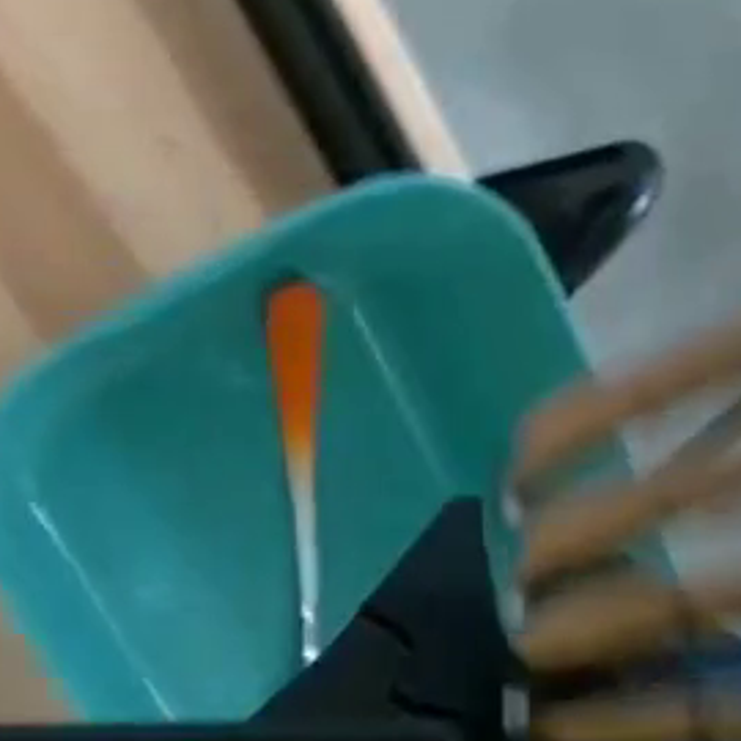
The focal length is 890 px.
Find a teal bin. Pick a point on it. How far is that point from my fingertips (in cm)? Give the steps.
Where the fingertips would meet: at (501, 537), depth ≈ 10.9 cm
Teal bin: at (113, 520), depth ≈ 25.0 cm
Forward = object depth - fingertip depth = 25.0 - 10.9 = 14.1 cm
Right of the fingertips ≈ -9.5 cm
Down from the fingertips ≈ 1.9 cm
Distance = √(forward² + right² + down²) = √(14.1² + (-9.5)² + 1.9²) = 17.1 cm
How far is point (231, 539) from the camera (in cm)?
26.5
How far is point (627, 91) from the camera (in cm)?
136.7
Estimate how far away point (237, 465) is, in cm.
26.4
